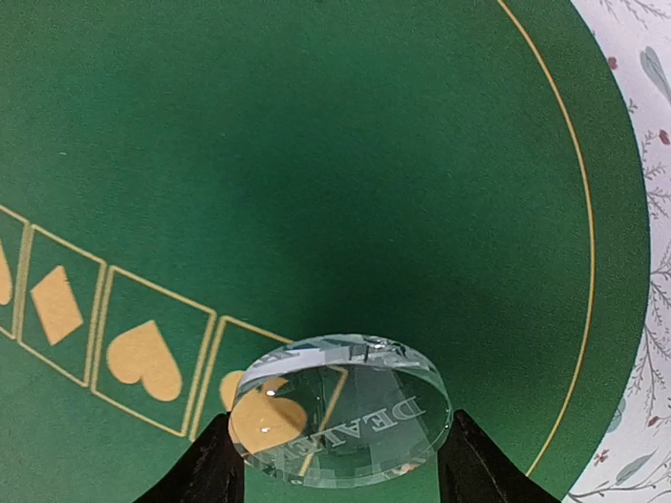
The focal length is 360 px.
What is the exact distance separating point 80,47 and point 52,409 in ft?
0.50

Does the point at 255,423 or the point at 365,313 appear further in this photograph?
the point at 365,313

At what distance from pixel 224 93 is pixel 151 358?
0.09m

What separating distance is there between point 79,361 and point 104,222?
0.188 feet

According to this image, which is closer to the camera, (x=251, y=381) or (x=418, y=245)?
(x=251, y=381)

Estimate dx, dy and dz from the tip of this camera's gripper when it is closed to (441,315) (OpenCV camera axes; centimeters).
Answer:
(3.2, -3.1, 1.7)

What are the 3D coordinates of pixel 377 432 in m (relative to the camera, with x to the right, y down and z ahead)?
(0.011, 0.049, 0.086)

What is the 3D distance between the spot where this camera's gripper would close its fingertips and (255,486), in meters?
0.06

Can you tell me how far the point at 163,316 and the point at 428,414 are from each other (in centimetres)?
8.9

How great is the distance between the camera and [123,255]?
4.23 inches

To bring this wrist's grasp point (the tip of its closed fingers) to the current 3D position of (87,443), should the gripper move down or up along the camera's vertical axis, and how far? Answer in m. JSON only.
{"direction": "down", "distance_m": 0.034}

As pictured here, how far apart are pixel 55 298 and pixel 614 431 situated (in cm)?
25.3

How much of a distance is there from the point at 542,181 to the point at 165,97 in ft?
0.43

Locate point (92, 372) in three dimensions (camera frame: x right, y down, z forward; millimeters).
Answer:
(-96, 48, 112)

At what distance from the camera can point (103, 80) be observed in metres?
0.10

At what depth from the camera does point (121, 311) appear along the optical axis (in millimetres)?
109

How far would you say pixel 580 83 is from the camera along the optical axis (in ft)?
0.34

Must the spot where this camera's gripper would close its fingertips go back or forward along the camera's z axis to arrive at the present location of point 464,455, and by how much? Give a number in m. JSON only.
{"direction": "back", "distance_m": 0.017}

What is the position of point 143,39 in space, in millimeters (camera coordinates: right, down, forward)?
(-70, -76, 100)

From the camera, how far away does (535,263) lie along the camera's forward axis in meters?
0.11

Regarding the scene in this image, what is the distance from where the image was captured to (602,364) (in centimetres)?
11.4

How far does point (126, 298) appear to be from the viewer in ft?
0.36

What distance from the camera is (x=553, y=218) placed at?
0.11m

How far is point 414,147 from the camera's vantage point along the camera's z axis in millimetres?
105
